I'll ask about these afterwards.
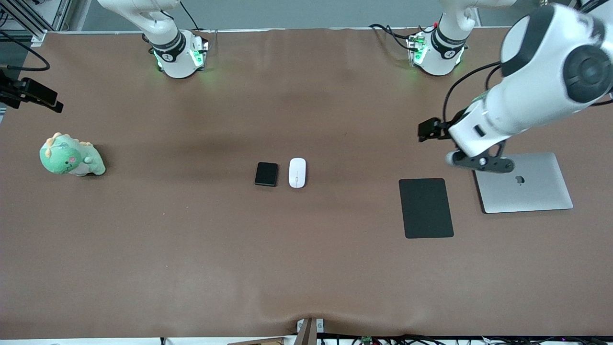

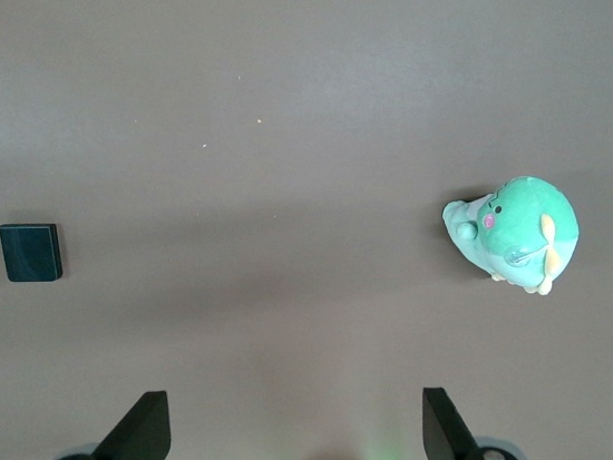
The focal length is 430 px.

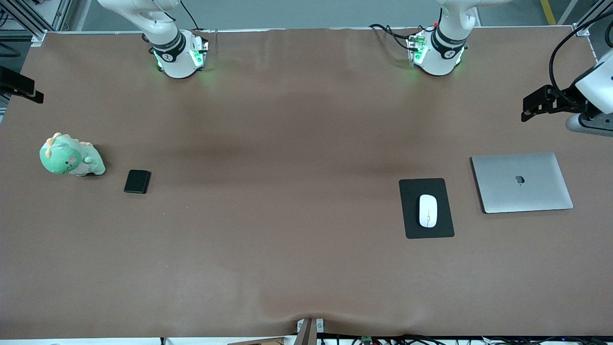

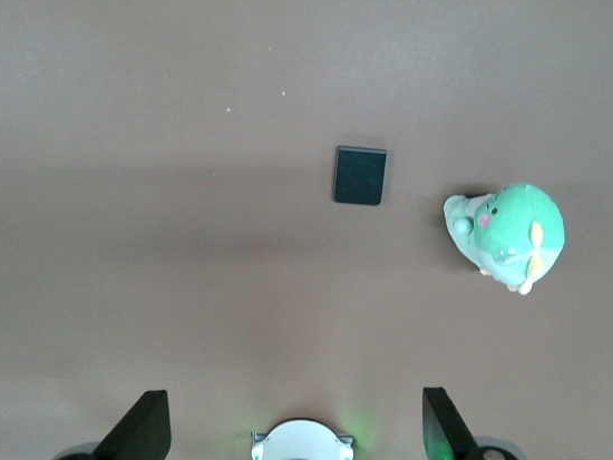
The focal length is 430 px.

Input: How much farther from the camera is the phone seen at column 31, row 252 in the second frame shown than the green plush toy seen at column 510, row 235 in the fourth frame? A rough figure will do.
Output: 12 cm
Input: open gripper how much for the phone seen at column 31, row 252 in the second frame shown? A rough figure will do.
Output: About 8 cm
